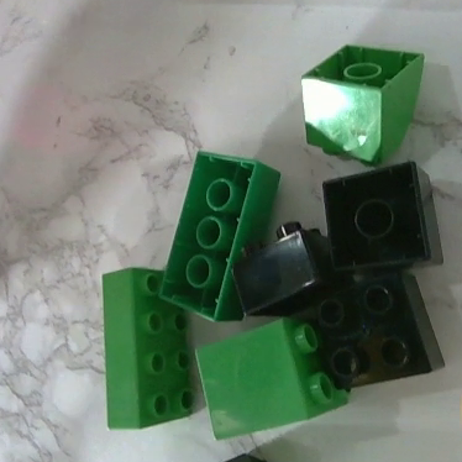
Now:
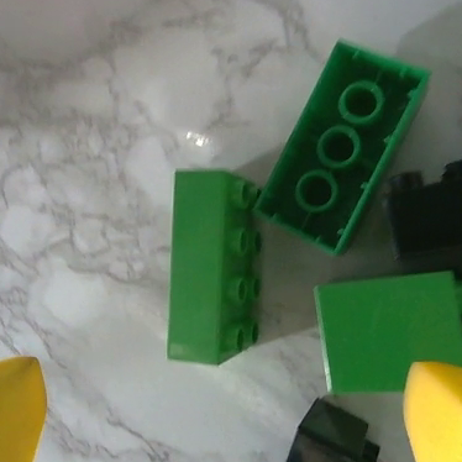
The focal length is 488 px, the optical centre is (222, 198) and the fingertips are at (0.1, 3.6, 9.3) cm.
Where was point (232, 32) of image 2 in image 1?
[154, 157]
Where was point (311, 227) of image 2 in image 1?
[204, 301]
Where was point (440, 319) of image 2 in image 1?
[282, 362]
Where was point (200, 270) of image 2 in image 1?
[122, 350]
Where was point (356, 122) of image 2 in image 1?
[219, 210]
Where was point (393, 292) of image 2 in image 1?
[246, 344]
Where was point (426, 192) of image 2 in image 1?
[259, 256]
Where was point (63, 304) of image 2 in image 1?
[64, 399]
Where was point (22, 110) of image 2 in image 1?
[30, 247]
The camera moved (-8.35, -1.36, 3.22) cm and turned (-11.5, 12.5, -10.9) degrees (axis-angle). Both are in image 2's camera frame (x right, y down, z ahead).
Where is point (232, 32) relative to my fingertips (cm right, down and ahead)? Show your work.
In image 1: (154, 157)
Lens distortion: small
With the camera's turn undone = (154, 157) rotated by (11.5, -12.5, 10.9) degrees = (55, 26)
Disparity in x = 55 - 232 = -177 px
Pixels from centre = 55 - 222 = -167 px
Depth = (focal length * move right - pixels from centre * move ahead) / disparity = (488 * (-8.35) - (-167) * 3.22) / (-177) = (-4074.8 - (-537.74)) / (-177) = -3537.06 / (-177) = 20.0 cm
Right of the camera = (x - centre x) * depth / focal length = (232 - 222) * 20.0 / 488 = 0.4 cm
Down from the camera = (y - centre y) * depth / focal length = (32 - 198) * 20.0 / 488 = -6.8 cm
From the fingertips = (right, down, depth) - fingertips = (0.4, -6.8, 20.0) - (0.1, 3.6, 9.3) = (0.3, -10.4, 10.7) cm
Between the fingers? no
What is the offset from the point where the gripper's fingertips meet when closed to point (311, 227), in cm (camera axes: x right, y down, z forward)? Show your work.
In image 1: (204, 301)
Lens distortion: small
With the camera's turn undone = (204, 301) rotated by (11.5, -12.5, 10.9) degrees = (86, 188)
Disparity in x = 86 - 311 = -225 px
Pixels from centre = 86 - 222 = -136 px
Depth = (focal length * move right - pixels from centre * move ahead) / disparity = (488 * (-8.35) - (-136) * 3.22) / (-225) = (-4074.8 - (-437.92)) / (-225) = -3636.88 / (-225) = 16.2 cm
Right of the camera = (x - centre x) * depth / focal length = (311 - 222) * 16.2 / 488 = 3.0 cm
Down from the camera = (y - centre y) * depth / focal length = (227 - 198) * 16.2 / 488 = 1.0 cm
From the fingertips = (right, down, depth) - fingertips = (3.0, 1.0, 16.2) - (0.1, 3.6, 9.3) = (2.9, -2.6, 6.9) cm
Between the fingers? no
